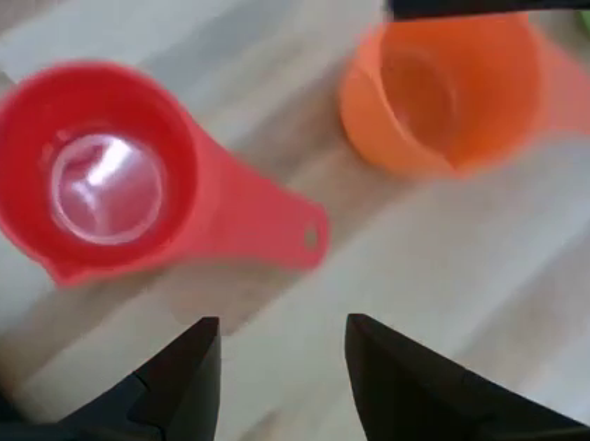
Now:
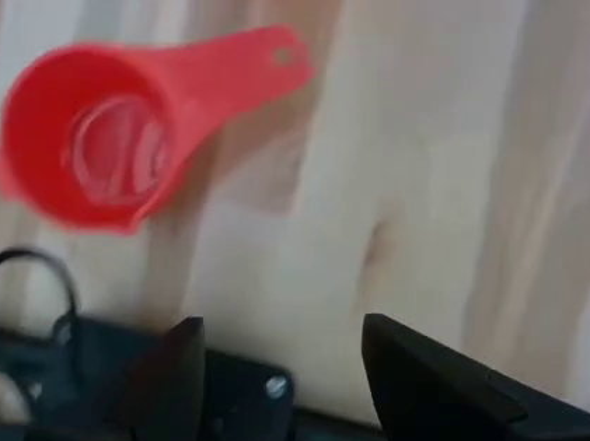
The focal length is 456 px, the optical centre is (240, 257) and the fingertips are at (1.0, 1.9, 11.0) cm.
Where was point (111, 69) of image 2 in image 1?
[165, 124]
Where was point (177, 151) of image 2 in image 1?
[169, 246]
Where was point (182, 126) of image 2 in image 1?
[191, 232]
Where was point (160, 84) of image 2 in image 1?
[199, 176]
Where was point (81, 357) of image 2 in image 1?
out of view
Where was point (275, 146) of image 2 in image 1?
[239, 289]
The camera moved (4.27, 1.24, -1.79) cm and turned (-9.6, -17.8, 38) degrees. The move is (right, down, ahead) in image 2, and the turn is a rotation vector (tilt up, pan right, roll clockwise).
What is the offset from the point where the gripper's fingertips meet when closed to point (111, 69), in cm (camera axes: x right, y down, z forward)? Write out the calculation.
Same point in image 1: (165, 124)
Lens distortion: small
With the camera's turn undone = (165, 124) rotated by (9.6, 17.8, -38) degrees = (205, 79)
Disparity in x = 205 − 111 = 94 px
Pixels from centre = 205 − 240 = -35 px
Depth = (focal length × move right − pixels from centre × move ahead) / disparity = (456 × 4.27 − (-35) × (-1.79)) / 94 = (1947.12 − 62.65) / 94 = 1884.47 / 94 = 20.0 cm
Right of the camera = (x − centre x) × depth / focal length = (111 − 240) × 20.0 / 456 = -5.7 cm
Down from the camera = (y − centre y) × depth / focal length = (69 − 257) × 20.0 / 456 = -8.2 cm
Offset = (right, down, depth) − fingertips = (-5.7, -8.2, 20.0) − (1.0, 1.9, 11.0) = (-6.7, -10.1, 9.0) cm
Between the fingers? no
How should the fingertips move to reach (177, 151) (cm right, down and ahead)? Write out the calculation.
Same point in image 1: (169, 246)
Lens distortion: small
With the camera's turn undone = (169, 246) rotated by (9.6, 17.8, -38) degrees = (285, 175)
Disparity in x = 285 − 177 = 108 px
Pixels from centre = 285 − 240 = 45 px
Depth = (focal length × move right − pixels from centre × move ahead) / disparity = (456 × 4.27 − 45 × (-1.79)) / 108 = (1947.12 − (-80.55)) / 108 = 2027.67 / 108 = 18.8 cm
Right of the camera = (x − centre x) × depth / focal length = (177 − 240) × 18.8 / 456 = -2.6 cm
Down from the camera = (y − centre y) × depth / focal length = (151 − 257) × 18.8 / 456 = -4.4 cm
Offset = (right, down, depth) − fingertips = (-2.6, -4.4, 18.8) − (1.0, 1.9, 11.0) = (-3.6, -6.3, 7.8) cm
Between the fingers? no
